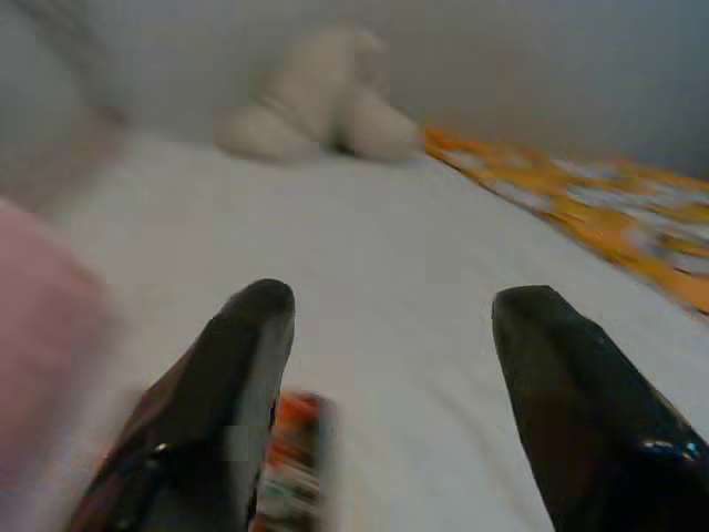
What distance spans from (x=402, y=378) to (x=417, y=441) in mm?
70

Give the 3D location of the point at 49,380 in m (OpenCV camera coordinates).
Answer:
(-0.211, 0.078, 0.305)

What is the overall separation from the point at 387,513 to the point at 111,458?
256 mm

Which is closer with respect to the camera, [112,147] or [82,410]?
[82,410]

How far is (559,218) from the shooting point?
0.860 metres

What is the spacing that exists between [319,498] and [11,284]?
232 mm

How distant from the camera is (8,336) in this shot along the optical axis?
0.849 feet

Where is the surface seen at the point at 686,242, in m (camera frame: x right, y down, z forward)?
(0.613, -0.046, 0.836)

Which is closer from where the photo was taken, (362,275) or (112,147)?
(362,275)

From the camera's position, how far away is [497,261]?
66.4cm

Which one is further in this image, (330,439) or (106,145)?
(106,145)

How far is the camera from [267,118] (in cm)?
100.7

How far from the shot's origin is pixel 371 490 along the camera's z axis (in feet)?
0.956

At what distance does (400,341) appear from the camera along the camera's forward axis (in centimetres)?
45.0

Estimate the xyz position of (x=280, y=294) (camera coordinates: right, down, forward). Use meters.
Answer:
(-0.017, 0.006, 0.100)

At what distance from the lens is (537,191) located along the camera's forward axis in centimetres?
102.0

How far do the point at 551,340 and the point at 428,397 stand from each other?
0.321m

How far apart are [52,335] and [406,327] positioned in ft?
1.017

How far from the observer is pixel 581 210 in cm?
92.8

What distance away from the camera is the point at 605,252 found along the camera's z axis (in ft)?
2.417

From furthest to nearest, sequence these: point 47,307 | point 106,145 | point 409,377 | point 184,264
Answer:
1. point 106,145
2. point 184,264
3. point 409,377
4. point 47,307

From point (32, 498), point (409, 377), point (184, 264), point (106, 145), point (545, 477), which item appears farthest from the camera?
point (106, 145)

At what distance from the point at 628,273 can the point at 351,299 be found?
1.468 feet
